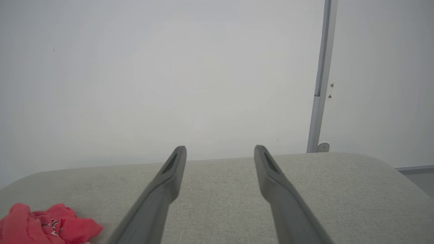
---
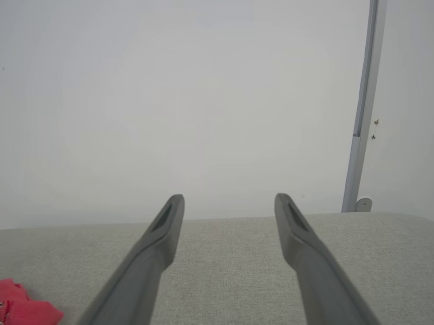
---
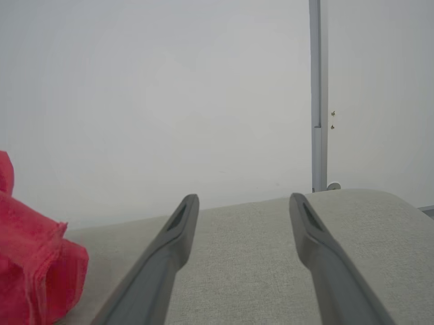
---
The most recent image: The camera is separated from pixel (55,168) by 60.8 cm.
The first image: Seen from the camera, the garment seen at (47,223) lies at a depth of 22.8 cm.
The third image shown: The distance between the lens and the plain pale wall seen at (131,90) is 55.1 cm.
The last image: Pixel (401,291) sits 23.0 cm from the camera.
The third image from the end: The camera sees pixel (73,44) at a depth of 48.6 cm.
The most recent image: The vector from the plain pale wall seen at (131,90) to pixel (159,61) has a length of 9.6 cm.
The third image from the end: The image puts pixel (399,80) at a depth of 56.8 cm.
